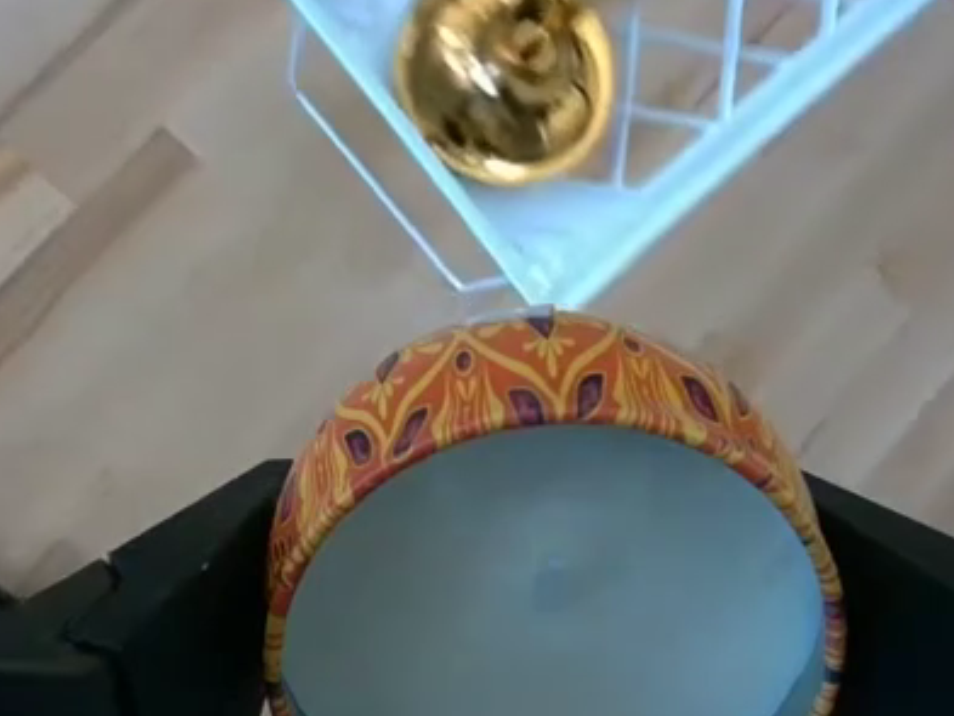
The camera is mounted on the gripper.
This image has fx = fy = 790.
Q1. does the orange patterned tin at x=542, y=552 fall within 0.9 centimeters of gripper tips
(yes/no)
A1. No.

